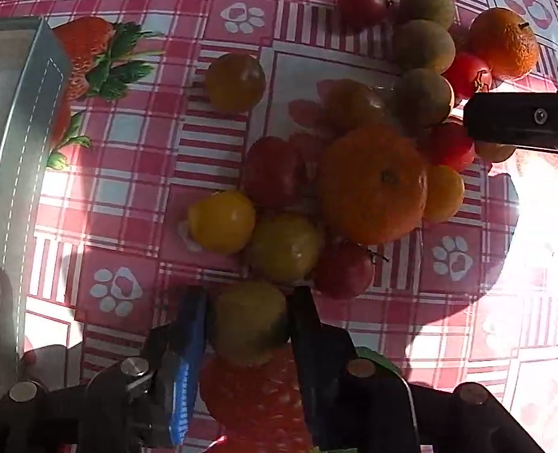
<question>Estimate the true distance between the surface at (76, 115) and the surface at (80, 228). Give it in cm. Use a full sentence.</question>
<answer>Measured in 3D, the distance from the surface at (76, 115) to the surface at (80, 228) is 4.9 centimeters.</answer>
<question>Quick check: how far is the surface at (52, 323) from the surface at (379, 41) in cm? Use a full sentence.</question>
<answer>Measured point to point, the surface at (52, 323) and the surface at (379, 41) are 18.7 centimeters apart.</answer>
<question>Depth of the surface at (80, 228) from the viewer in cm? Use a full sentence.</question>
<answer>The camera is separated from the surface at (80, 228) by 12.9 centimeters.</answer>
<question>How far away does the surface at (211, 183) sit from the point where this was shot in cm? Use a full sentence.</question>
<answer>The distance from the camera to the surface at (211, 183) is 13.8 centimeters.</answer>
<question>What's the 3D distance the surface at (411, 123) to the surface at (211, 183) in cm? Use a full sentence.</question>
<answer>Going straight from the surface at (411, 123) to the surface at (211, 183) covers 8.2 centimeters.</answer>
